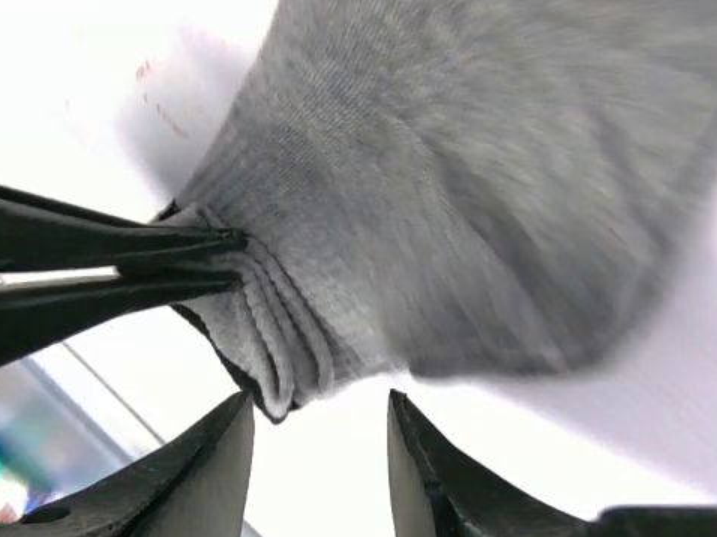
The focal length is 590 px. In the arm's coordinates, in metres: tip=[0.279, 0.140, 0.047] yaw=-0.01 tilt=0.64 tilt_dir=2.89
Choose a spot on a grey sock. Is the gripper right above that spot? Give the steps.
Grey sock: at (465, 167)
Spot straight below the gripper: (378, 345)
Gap right in the image ≈ 0.016 m
Gap up in the image ≈ 0.058 m
Image right, in the arm's axes = (cos(yaw), sin(yaw)) = (cos(-0.01), sin(-0.01)) = (1.000, -0.010)
Image up, in the arm's axes = (-sin(yaw), cos(yaw)) = (0.010, 1.000)
Move = gap right * image right + gap up * image up = 0.016 * (1.000, -0.010) + 0.058 * (0.010, 1.000) = (0.017, 0.058) m
Goal = tip + move = (0.279, 0.140) + (0.017, 0.058) = (0.296, 0.198) m
Distance to move = sqrt(0.017^2 + 0.058^2) = 0.060 m
Lined up (within 0.02 m)? 0.060 >= 0.02, so no
